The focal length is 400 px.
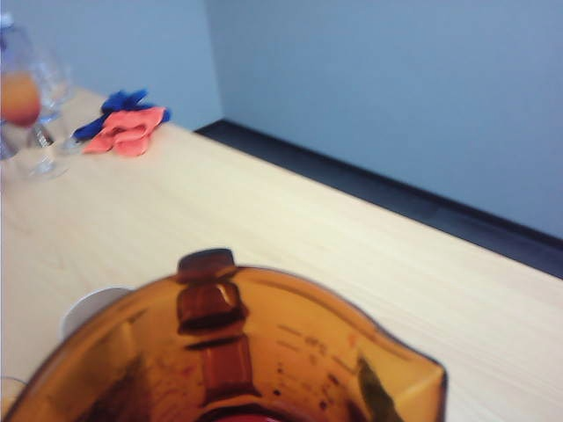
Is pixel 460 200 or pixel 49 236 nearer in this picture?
pixel 49 236

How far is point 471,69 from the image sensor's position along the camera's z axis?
4.720ft

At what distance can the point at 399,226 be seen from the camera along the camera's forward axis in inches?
23.05

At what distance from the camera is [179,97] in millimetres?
2373

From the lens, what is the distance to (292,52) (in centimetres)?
198.3

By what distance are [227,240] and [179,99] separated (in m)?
2.009

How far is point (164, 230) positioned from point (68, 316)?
0.829 ft

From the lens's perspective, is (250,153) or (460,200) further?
(250,153)

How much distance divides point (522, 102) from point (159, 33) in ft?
5.779

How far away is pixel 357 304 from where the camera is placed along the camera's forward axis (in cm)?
47.1

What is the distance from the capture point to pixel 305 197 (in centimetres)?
65.9

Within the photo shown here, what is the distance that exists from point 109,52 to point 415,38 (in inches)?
56.65

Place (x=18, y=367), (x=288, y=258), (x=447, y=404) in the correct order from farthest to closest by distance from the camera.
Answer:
(x=288, y=258) → (x=18, y=367) → (x=447, y=404)

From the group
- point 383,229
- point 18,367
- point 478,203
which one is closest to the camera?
point 18,367

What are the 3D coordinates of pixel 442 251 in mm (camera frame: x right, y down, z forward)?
(210, 55, 540)

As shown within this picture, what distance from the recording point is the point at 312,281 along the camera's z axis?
49.8cm

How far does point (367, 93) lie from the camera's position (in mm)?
1795

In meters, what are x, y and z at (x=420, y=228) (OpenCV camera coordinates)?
(0.193, 0.027, 0.579)

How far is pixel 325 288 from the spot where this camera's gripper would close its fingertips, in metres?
0.394

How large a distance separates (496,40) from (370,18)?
0.499 m

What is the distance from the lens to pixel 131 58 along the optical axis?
81.55 inches

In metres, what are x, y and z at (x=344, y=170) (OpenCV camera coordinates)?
(0.313, -0.210, 2.165)

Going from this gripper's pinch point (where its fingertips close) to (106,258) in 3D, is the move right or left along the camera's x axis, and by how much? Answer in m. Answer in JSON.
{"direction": "left", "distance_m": 0.241}

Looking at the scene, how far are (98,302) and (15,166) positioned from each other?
1.856 ft

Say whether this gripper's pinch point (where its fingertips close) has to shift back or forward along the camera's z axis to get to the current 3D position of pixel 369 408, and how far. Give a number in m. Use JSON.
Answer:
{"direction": "back", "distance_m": 0.025}

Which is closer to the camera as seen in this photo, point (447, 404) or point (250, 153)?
point (447, 404)

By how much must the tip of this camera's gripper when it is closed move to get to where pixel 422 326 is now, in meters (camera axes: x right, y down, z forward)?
(0.159, 0.092, 0.347)
